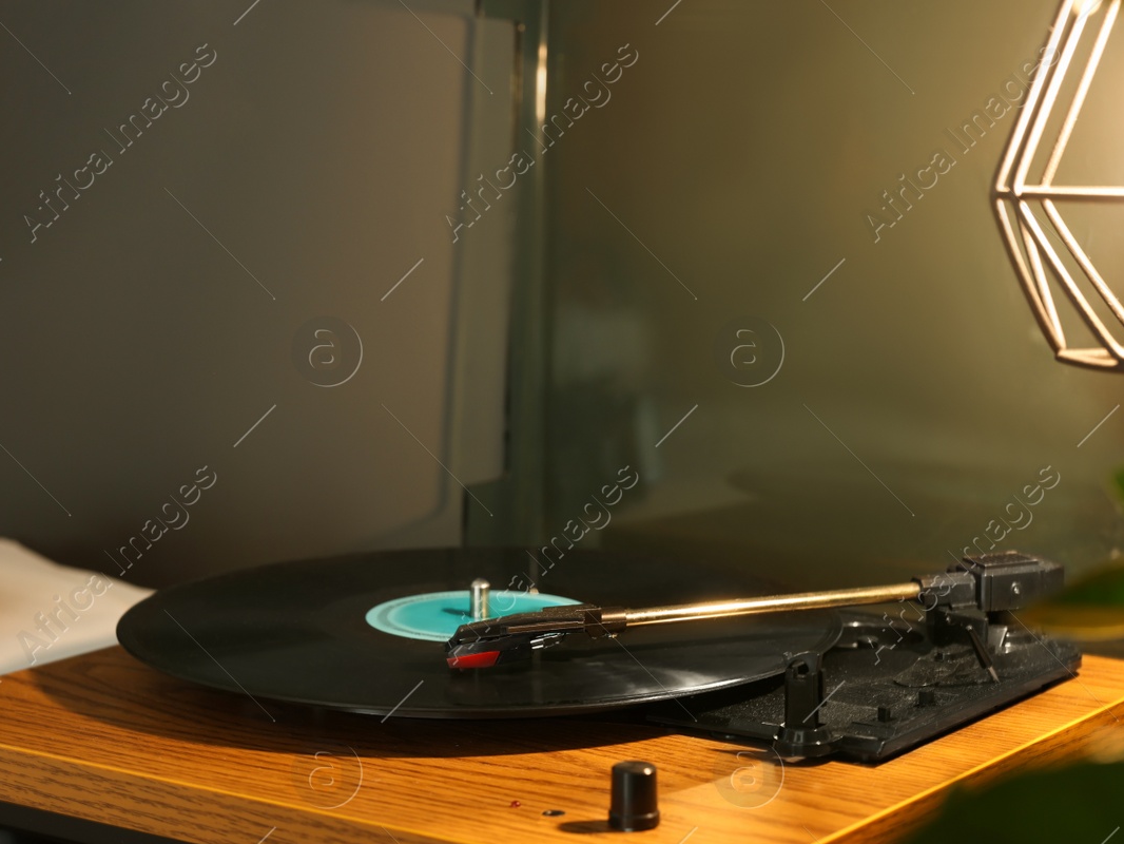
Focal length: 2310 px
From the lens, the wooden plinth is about eighty-seven centimetres away.
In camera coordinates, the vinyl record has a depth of one hundred five centimetres.
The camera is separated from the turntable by ninety-two centimetres.
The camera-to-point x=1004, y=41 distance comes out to one hundred twenty-one centimetres.
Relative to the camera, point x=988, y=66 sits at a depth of one hundred twenty-two centimetres.
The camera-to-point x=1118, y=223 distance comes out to one hundred nineteen centimetres.
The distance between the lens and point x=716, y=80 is one hundred thirty-three centimetres.
